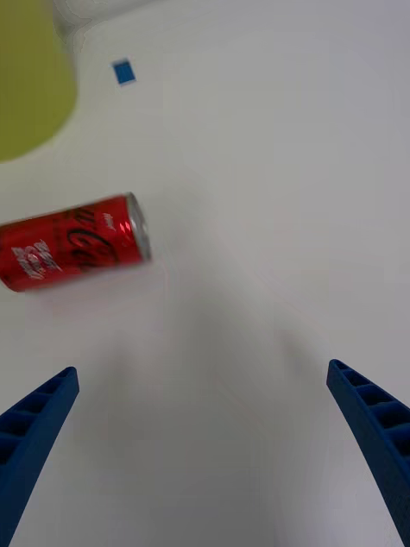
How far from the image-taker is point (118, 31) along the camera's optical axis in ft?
1.29

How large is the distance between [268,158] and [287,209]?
5.5 centimetres

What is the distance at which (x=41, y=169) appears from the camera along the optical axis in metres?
0.32

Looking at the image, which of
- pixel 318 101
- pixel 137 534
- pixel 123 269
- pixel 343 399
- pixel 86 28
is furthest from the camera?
pixel 86 28

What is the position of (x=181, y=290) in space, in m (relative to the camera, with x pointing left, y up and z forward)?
(0.018, -0.013, 0.257)

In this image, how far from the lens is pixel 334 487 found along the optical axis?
0.653 feet

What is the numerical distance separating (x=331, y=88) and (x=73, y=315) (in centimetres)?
31.5

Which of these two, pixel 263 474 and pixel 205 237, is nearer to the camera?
pixel 263 474

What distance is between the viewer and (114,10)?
0.41 metres

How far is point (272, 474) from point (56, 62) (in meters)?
0.38

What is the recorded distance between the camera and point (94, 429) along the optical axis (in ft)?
0.73

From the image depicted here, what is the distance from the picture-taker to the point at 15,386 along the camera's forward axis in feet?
0.79

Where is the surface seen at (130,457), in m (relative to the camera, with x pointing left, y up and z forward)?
(0.048, -0.118, 0.215)

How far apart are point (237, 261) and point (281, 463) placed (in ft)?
0.46

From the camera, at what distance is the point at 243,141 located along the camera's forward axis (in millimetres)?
310

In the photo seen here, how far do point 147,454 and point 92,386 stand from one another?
0.06 m

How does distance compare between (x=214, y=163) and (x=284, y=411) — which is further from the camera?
(x=214, y=163)

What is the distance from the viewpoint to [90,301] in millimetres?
260

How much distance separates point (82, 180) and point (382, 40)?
33.5cm

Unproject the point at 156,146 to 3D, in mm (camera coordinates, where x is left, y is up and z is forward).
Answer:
(45, 119, 317)

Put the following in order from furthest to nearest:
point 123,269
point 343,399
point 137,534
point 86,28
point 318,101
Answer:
point 86,28 > point 318,101 > point 123,269 > point 137,534 > point 343,399

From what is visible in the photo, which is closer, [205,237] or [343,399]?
[343,399]

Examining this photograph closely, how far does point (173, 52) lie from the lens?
0.37m
